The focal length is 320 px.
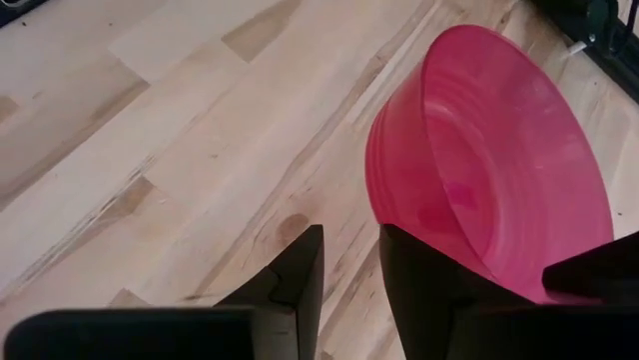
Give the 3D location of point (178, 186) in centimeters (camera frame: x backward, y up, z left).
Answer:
(-24.1, -0.2, 10.8)

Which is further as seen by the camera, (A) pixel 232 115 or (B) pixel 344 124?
(B) pixel 344 124

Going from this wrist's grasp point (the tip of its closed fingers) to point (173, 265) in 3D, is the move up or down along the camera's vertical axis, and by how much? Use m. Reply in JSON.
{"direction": "down", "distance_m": 0.039}

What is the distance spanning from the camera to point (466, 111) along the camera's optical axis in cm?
16.4

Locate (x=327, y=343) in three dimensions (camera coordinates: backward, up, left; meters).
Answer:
(-0.251, -0.123, -0.003)

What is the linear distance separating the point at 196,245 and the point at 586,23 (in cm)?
50.6

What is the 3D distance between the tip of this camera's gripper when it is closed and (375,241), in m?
0.18

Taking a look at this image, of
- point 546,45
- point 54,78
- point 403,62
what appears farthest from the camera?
point 546,45

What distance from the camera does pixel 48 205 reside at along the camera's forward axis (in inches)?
8.38

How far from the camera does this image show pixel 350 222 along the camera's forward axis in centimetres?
27.9

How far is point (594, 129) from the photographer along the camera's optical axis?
1.347ft

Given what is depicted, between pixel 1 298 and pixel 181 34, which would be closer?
pixel 1 298

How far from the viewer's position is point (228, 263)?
0.24 meters

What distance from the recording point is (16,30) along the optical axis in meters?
0.23

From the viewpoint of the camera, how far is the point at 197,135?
253 mm

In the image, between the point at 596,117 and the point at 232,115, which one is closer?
the point at 232,115

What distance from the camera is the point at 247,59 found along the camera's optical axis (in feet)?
0.92

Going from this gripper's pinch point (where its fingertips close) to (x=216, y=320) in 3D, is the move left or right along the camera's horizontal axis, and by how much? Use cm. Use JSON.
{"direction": "left", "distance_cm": 2.2}

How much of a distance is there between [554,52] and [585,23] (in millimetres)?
41

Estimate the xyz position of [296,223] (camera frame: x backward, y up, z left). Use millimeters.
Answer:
(-263, -32, 23)

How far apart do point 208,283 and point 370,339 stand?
0.14 metres

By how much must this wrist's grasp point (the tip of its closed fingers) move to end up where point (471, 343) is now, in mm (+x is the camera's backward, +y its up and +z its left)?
(56, -8, -14)

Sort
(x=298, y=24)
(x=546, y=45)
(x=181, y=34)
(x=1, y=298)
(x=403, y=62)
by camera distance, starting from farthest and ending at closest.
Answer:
(x=546, y=45)
(x=403, y=62)
(x=298, y=24)
(x=181, y=34)
(x=1, y=298)

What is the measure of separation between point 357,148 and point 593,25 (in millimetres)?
354

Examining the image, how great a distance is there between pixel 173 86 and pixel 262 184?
104 mm

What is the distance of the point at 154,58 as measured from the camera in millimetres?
255
